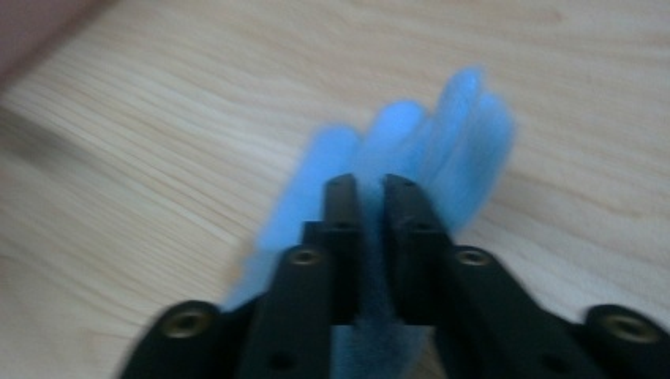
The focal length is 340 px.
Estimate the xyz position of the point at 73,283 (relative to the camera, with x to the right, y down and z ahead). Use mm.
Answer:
(-99, 36, 129)

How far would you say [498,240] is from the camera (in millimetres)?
119

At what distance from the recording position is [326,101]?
15.7 cm

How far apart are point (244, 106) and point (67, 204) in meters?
0.09

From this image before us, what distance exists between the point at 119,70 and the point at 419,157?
165mm

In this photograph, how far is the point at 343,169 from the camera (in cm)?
12.9

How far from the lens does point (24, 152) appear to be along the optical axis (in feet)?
0.53

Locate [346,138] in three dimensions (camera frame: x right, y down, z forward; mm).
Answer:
(5, -21, 139)

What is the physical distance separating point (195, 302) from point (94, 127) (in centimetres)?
14.6

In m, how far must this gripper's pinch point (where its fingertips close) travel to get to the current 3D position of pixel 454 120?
0.05

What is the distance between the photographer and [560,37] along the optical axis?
0.527 ft

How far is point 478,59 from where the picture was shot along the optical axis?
0.16 meters

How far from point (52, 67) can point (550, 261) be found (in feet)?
0.85

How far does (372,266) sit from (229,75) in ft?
0.42

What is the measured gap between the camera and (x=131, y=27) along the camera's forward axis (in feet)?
0.65

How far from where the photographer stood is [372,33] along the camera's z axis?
0.17 metres

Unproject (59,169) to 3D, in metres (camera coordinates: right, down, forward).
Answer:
(-0.126, -0.009, 0.155)

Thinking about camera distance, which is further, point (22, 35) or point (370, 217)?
point (22, 35)

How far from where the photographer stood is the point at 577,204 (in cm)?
12.2

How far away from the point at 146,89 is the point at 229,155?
2.64 inches

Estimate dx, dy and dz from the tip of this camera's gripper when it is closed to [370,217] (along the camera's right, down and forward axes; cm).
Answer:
(0.2, 0.2, -0.9)

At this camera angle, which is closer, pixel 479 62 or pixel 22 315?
pixel 22 315

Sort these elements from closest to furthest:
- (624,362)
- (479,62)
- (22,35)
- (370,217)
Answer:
1. (624,362)
2. (370,217)
3. (479,62)
4. (22,35)

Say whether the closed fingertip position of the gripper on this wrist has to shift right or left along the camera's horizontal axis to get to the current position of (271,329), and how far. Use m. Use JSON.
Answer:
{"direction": "left", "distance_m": 0.019}

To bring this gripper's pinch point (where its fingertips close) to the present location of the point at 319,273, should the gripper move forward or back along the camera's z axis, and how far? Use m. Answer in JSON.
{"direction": "back", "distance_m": 0.046}

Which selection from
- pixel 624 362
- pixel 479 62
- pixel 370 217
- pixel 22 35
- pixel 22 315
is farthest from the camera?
pixel 22 35
